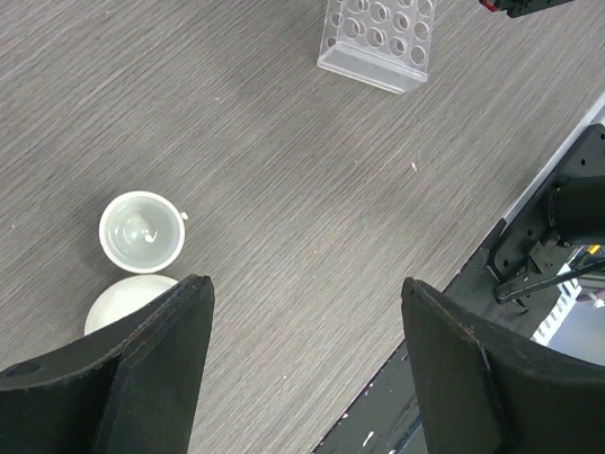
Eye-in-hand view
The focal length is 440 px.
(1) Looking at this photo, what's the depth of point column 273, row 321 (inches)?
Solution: approximately 12.4 in
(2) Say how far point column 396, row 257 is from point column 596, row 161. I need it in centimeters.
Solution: approximately 25.0 cm
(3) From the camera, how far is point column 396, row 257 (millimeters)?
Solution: approximately 353 mm
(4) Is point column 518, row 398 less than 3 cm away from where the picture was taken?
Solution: nope
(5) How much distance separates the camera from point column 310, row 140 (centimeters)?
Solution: approximately 32.6 cm
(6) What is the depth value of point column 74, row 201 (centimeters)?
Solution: approximately 26.9 cm
